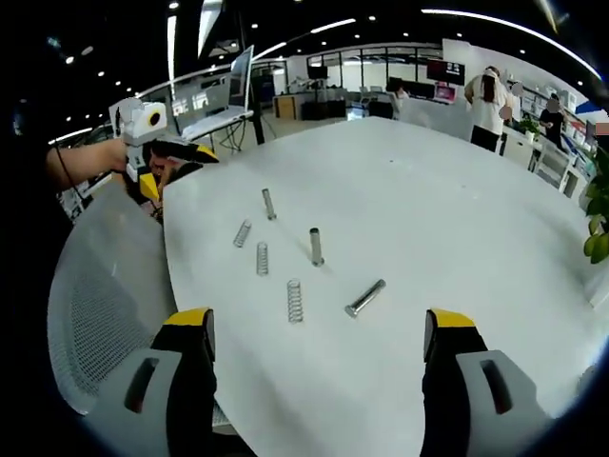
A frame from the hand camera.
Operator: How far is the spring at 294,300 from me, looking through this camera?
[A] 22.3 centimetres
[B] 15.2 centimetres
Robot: [A] 22.3 centimetres
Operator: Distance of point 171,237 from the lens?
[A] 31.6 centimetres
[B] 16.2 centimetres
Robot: [A] 31.6 centimetres
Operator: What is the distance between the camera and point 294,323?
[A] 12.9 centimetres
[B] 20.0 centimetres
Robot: [B] 20.0 centimetres
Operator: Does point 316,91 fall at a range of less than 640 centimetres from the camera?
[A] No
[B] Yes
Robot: [B] Yes
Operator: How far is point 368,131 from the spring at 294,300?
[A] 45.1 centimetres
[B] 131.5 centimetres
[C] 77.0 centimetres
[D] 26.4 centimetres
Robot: [C] 77.0 centimetres
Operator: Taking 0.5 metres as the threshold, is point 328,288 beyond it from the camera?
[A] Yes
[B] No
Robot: [B] No
